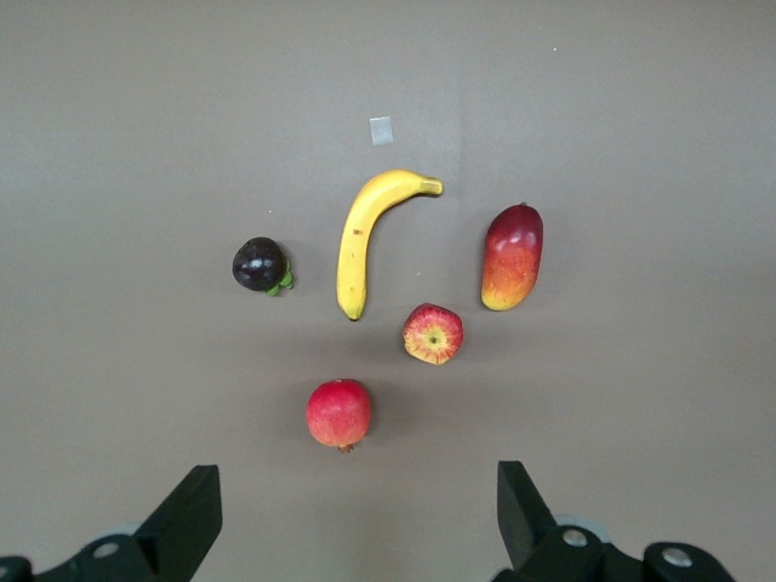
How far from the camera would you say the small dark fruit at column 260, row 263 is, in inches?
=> Approximately 20.4 inches
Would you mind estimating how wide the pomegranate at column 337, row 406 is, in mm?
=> Approximately 73 millimeters
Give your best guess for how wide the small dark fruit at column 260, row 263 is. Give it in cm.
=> Approximately 6.1 centimeters
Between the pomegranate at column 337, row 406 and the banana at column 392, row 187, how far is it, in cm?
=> Approximately 25.5 centimeters
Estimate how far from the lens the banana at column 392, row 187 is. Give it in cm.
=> Approximately 52.5 centimeters
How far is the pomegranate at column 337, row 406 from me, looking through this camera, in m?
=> Approximately 0.533 meters
